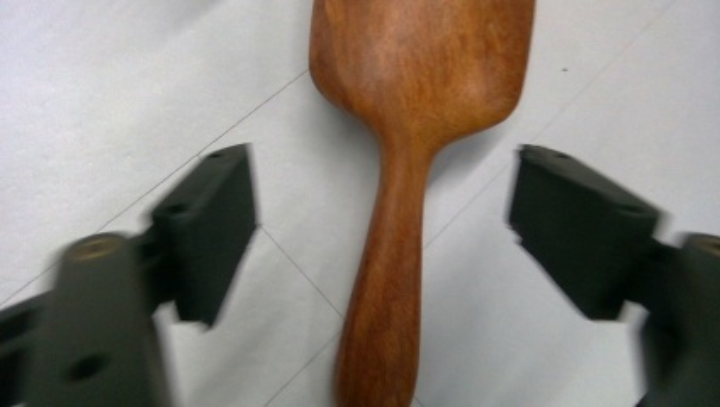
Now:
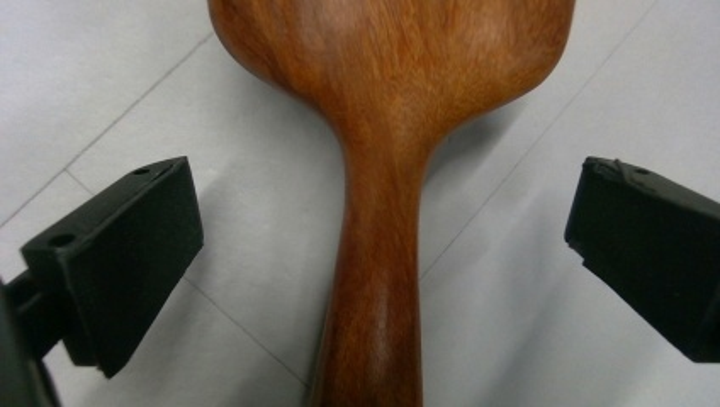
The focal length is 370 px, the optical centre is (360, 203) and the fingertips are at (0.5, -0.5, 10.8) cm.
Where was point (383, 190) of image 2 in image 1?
[404, 175]
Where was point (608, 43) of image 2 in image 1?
[562, 101]
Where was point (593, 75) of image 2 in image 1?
[551, 121]
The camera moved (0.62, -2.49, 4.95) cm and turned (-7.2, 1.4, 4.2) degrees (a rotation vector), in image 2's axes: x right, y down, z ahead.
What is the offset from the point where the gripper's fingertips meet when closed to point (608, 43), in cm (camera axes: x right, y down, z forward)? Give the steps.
Same point in image 1: (562, 101)
Lens distortion: small
With the camera's turn undone = (562, 101) rotated by (7.2, -1.4, -4.2) degrees = (549, 36)
Disparity in x = 549 − 608 = -59 px
Pixels from centre = 549 − 360 = 189 px
Depth = (focal length × move right − pixels from centre × move ahead) ÷ disparity = (370 × 0.62 − 189 × 4.95) ÷ (-59) = (229.4 − 935.55) ÷ (-59) = -706.15 ÷ (-59) = 12.0 cm
Right of the camera ≈ 8.2 cm
Down from the camera ≈ -5.3 cm
Offset = (right, down, depth) − fingertips = (8.2, -5.3, 12.0) − (0.5, -0.5, 10.8) = (7.7, -4.8, 1.2) cm
Between the fingers? no
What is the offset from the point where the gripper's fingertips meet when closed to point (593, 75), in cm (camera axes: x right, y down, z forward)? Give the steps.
Same point in image 1: (551, 121)
Lens distortion: small
With the camera's turn undone = (551, 121) rotated by (7.2, -1.4, -4.2) degrees = (538, 58)
Disparity in x = 538 − 593 = -55 px
Pixels from centre = 538 − 360 = 178 px
Depth = (focal length × move right − pixels from centre × move ahead) ÷ disparity = (370 × 0.62 − 178 × 4.95) ÷ (-55) = (229.4 − 881.1) ÷ (-55) = -651.7 ÷ (-55) = 11.8 cm
Right of the camera = (x − centre x) × depth ÷ focal length = (593 − 360) × 11.8 ÷ 370 = 7.4 cm
Down from the camera = (y − centre y) × depth ÷ focal length = (75 − 203) × 11.8 ÷ 370 = -4.1 cm
Offset = (right, down, depth) − fingertips = (7.4, -4.1, 11.8) − (0.5, -0.5, 10.8) = (6.9, -3.6, 1.0) cm
Between the fingers? no
